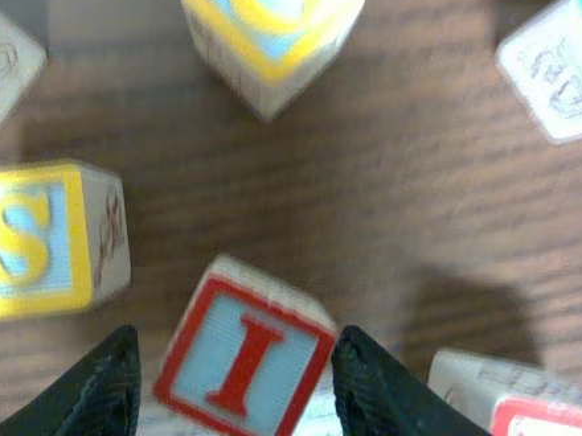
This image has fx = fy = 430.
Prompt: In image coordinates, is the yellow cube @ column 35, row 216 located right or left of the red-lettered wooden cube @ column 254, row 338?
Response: left

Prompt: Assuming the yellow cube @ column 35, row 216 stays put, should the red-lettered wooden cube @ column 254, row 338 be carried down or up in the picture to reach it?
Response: up

